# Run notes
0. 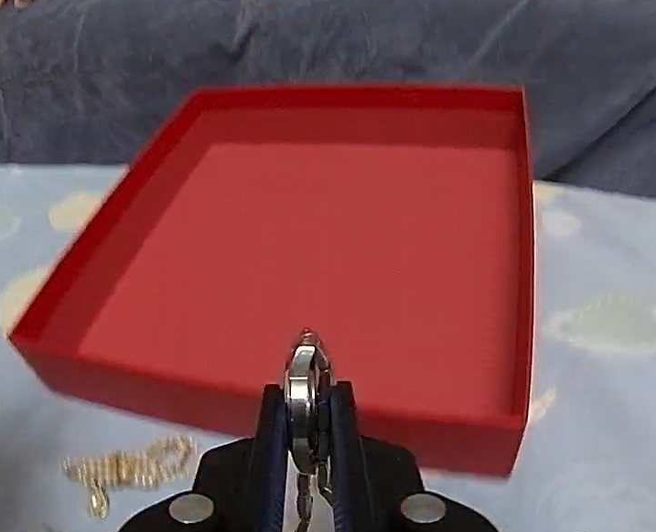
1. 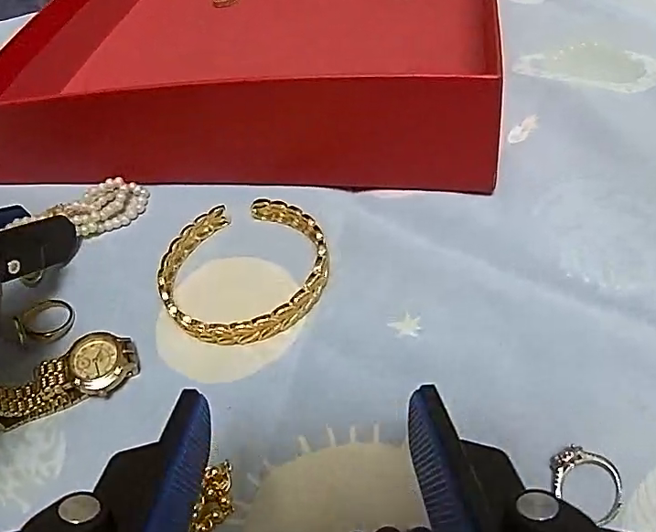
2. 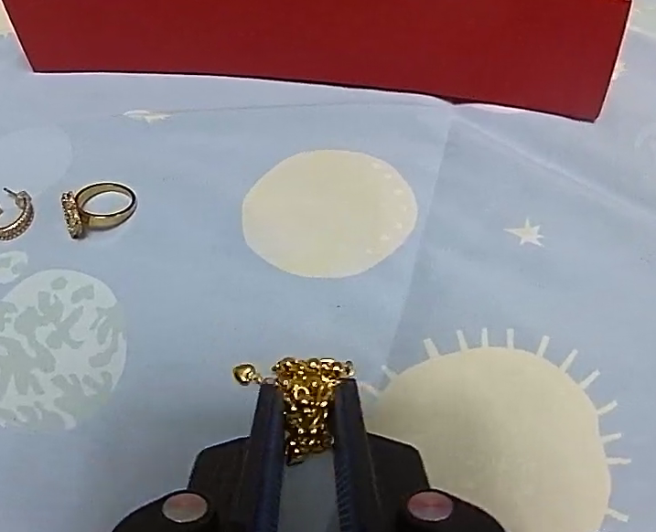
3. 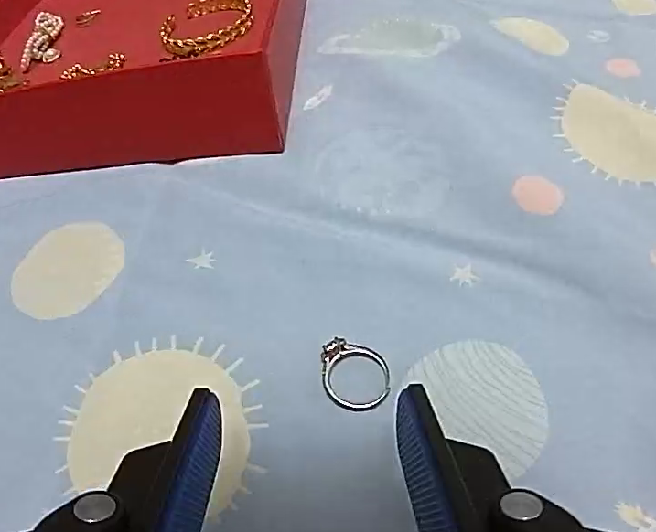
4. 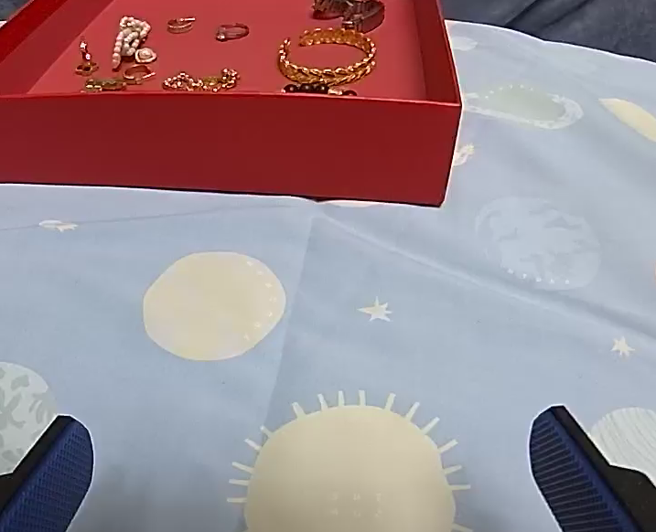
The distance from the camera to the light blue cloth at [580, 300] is 20.3 centimetres.
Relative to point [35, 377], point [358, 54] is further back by 14.9 centimetres.
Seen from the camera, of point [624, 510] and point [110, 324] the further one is point [110, 324].
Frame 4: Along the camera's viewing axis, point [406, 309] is 20.0 centimetres out.
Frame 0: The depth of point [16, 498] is 23.4 centimetres.
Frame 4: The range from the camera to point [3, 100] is 20.3 centimetres.
